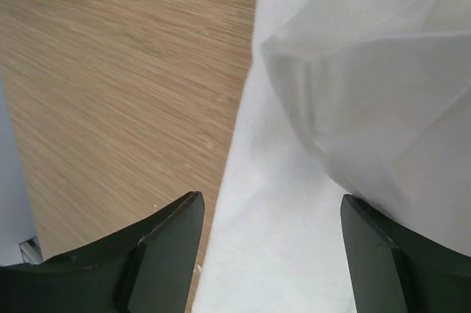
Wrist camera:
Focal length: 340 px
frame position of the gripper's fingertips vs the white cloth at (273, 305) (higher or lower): Higher.
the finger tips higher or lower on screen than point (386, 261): Higher.
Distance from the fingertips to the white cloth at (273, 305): 11.3 cm.
